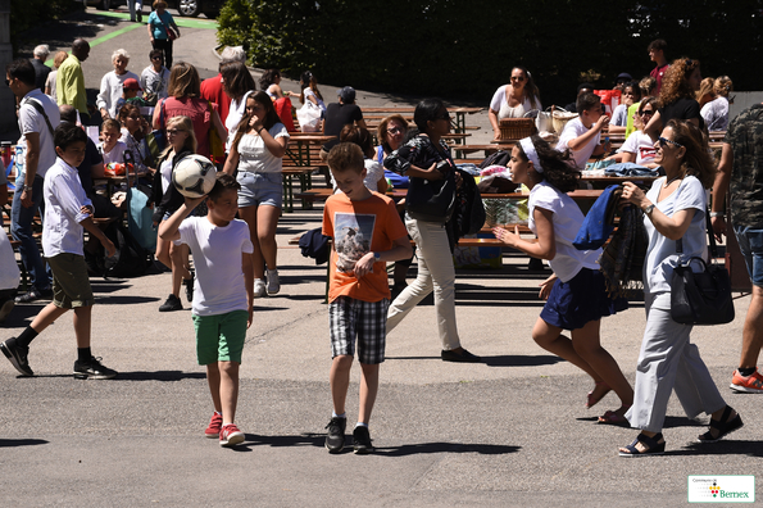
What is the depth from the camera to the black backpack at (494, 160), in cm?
2210.9
